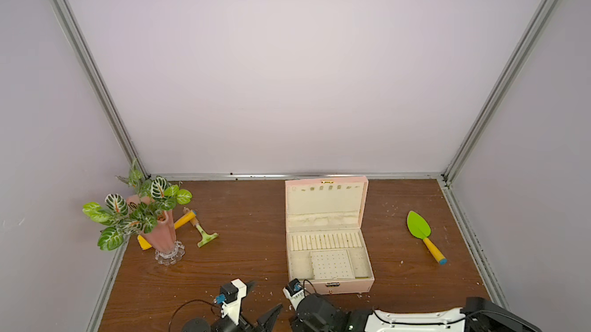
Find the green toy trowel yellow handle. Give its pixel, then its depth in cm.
(417, 226), 109.1 cm
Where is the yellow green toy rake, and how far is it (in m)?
(206, 238), 1.056 m
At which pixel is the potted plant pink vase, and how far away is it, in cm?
(147, 212), 87.4 cm
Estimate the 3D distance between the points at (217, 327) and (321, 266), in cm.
34.8
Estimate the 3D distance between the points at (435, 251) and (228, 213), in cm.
68.8
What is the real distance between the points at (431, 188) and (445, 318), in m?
0.816
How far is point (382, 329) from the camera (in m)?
0.571
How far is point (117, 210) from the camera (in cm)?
80.5
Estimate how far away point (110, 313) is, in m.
0.909
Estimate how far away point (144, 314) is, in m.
0.898
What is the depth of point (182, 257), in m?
1.018
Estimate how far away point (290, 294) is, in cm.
77.2
